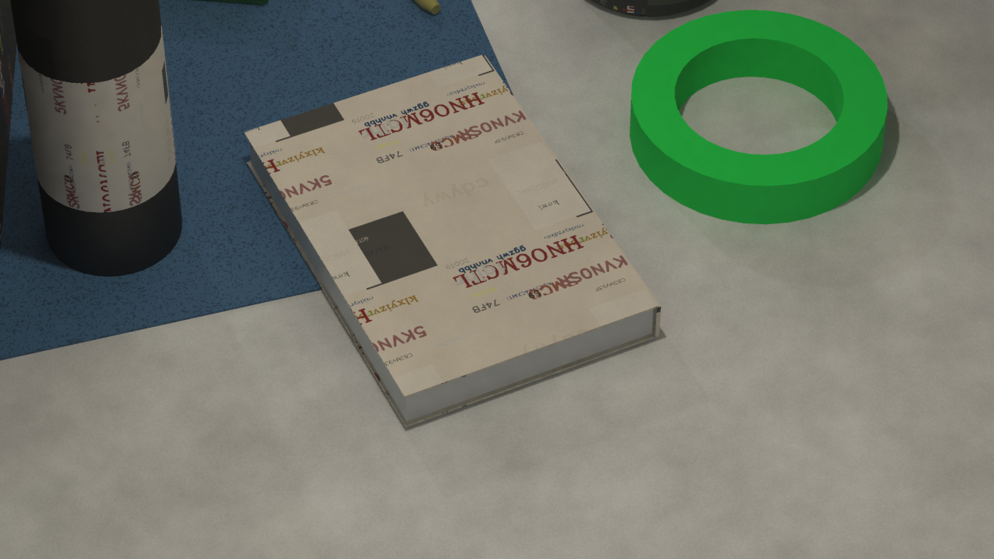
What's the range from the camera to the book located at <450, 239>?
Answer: 1.35 m
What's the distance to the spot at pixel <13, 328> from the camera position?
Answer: 1.34 m
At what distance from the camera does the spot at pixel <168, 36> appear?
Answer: 1.47 m
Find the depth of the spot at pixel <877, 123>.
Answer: 1.39 m
